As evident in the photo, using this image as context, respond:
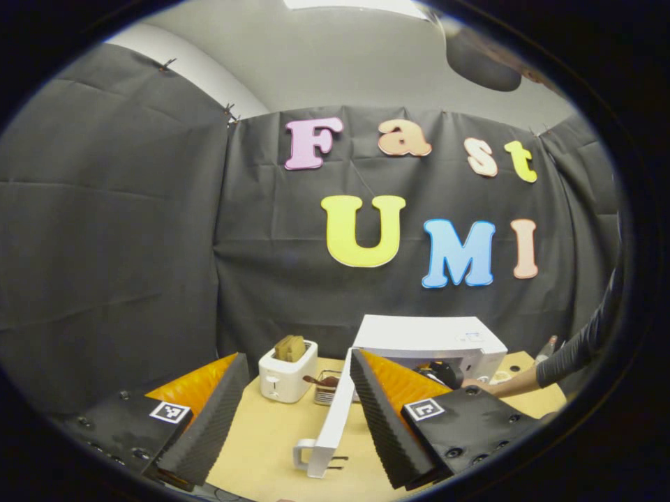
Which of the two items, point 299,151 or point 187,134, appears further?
point 299,151

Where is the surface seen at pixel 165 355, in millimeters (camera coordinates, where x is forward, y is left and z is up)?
(580, 627, -467)

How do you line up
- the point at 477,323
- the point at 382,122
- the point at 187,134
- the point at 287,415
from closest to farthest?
the point at 287,415 → the point at 477,323 → the point at 187,134 → the point at 382,122

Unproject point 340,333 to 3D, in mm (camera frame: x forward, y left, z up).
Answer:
(900, -36, -401)

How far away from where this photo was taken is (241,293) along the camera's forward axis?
96.3 centimetres

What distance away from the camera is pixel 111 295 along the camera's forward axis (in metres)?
0.413

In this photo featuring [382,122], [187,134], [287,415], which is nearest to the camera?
[287,415]

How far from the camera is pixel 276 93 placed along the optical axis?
85.52 inches

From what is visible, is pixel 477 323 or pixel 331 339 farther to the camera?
pixel 331 339

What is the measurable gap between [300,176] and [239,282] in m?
0.641

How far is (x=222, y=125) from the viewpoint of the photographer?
0.951 m

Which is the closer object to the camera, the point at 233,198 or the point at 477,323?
the point at 477,323

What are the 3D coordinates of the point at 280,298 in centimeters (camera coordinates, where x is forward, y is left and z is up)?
(95.2, 23.7, -24.0)

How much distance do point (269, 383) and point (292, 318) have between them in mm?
424

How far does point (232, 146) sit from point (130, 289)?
0.971 m

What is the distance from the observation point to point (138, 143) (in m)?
0.477

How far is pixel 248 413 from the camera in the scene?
0.462 metres

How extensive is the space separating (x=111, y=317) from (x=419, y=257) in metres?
1.164

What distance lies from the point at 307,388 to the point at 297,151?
1.175m

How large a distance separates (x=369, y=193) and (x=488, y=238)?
58.6 centimetres

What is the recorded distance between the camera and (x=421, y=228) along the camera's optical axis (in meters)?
0.888

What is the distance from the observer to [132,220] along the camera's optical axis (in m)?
0.513

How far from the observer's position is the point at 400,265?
0.896 meters
